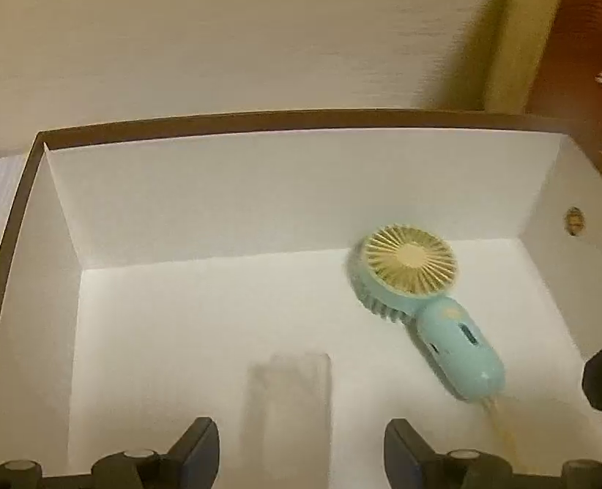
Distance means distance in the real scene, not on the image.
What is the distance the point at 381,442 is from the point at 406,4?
36.4cm

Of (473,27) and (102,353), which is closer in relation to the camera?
(102,353)

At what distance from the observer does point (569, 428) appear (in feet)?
0.987

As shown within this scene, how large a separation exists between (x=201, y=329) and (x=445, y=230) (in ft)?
0.621

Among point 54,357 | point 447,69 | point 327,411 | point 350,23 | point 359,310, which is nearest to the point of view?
point 54,357

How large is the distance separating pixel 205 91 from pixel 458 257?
258mm

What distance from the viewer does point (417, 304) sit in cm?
32.7

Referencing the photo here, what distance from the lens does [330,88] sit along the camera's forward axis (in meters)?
0.495

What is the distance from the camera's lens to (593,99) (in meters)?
0.327

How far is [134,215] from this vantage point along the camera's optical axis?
33.4cm

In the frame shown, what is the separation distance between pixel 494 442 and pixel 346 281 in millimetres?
145

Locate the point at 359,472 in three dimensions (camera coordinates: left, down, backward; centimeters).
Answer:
(-3.2, 12.3, -27.7)

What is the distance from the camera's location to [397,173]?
0.346 meters

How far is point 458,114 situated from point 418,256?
9.4 cm

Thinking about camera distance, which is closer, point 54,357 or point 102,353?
point 54,357

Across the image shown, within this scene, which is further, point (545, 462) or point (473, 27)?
point (473, 27)

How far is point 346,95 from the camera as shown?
0.503m

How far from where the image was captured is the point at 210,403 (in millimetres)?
300

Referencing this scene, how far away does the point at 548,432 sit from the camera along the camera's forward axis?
0.979ft

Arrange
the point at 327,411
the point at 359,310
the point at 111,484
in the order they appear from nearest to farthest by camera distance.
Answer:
the point at 111,484 → the point at 327,411 → the point at 359,310

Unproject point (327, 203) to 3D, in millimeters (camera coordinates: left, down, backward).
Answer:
(-17, -27, -355)

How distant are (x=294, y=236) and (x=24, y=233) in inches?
7.15

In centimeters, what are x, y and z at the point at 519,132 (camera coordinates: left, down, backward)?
(-14.3, -7.6, -33.6)
